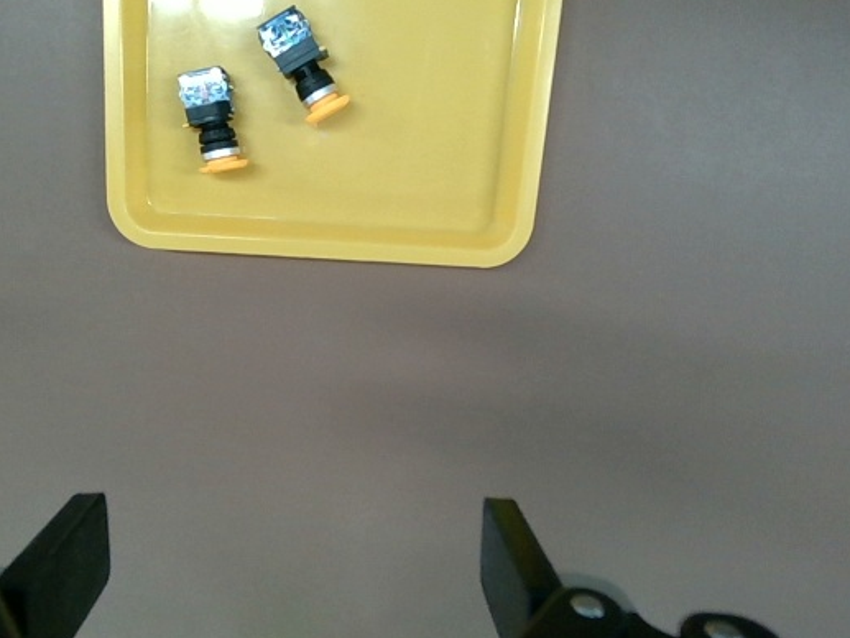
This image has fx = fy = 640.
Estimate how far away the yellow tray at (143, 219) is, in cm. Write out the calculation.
Actual size ≈ 33.5 cm
Opposite edges: (104, 60), (550, 86)
Size in the image = √((550 − 104)² + (86 − 60)²) = 447 px
Distance = focal length × actual size ÷ size in the image = 640 × 33.5 ÷ 447 = 48.0 cm
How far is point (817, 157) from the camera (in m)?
0.517
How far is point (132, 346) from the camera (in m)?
0.543
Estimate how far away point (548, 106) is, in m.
0.483
